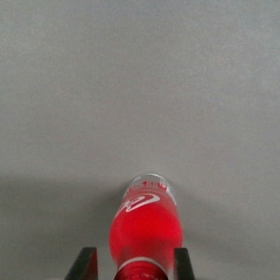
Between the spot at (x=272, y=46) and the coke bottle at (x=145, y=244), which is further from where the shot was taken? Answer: The spot at (x=272, y=46)
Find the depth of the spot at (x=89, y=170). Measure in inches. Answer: About 12.5 inches
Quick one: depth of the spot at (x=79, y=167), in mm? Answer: About 317 millimeters
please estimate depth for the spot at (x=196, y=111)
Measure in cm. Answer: About 30.9 centimeters
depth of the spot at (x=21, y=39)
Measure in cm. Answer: About 31.0 centimeters
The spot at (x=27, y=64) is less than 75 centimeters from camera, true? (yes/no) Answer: Yes
